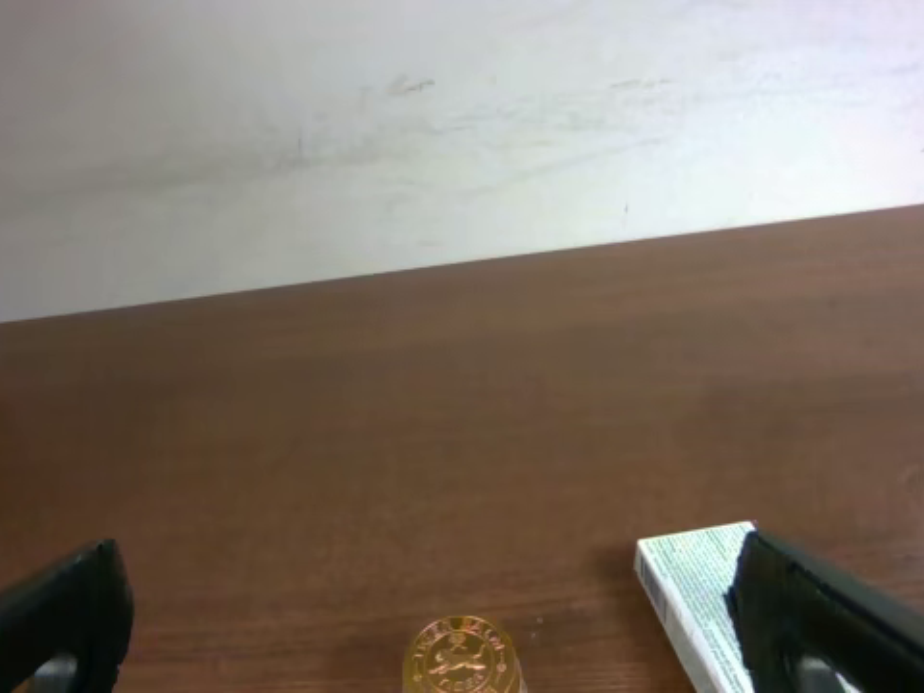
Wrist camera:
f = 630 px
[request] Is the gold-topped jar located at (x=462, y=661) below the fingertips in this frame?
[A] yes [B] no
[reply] A
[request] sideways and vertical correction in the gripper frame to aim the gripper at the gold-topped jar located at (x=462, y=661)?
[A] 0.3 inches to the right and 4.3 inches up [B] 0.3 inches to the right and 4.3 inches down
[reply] B
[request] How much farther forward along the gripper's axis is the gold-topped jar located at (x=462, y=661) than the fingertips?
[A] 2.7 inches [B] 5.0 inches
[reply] A
